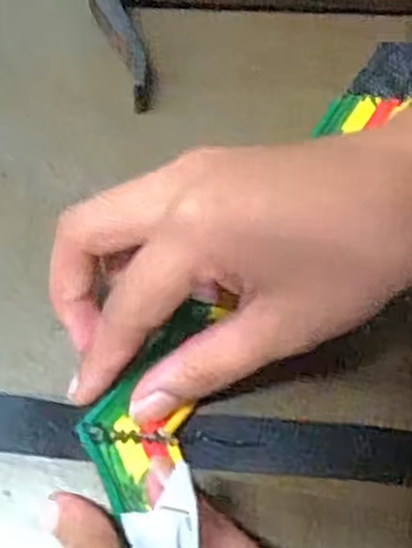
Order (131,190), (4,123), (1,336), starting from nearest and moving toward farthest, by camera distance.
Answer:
(131,190)
(1,336)
(4,123)

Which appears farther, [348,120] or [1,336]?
[348,120]

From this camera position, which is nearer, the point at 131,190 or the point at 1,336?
the point at 131,190

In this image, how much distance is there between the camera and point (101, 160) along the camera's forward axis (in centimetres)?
29.0

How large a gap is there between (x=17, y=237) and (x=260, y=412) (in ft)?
0.356

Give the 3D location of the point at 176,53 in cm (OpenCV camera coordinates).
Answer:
(-1.4, -10.0, 31.8)

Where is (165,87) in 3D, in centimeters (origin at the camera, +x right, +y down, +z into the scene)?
(-1.8, -8.2, 30.7)

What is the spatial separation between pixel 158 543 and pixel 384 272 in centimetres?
9.2

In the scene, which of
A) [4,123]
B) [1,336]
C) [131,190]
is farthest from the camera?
[4,123]

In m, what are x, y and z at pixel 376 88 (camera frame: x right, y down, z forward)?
(0.075, -0.081, 0.307)

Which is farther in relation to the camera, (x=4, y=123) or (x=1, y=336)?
(x=4, y=123)

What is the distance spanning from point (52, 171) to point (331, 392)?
135 millimetres

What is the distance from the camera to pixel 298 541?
0.246 metres

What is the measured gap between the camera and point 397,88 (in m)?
0.308

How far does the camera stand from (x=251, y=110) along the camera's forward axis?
0.319m

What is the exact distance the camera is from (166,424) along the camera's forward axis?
0.814ft

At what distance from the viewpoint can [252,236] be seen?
0.668 feet

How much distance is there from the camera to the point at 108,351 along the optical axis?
233 millimetres

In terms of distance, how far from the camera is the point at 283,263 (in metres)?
0.207

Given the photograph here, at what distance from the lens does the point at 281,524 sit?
9.73 inches

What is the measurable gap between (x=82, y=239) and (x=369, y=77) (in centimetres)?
15.6

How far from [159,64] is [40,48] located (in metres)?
0.055
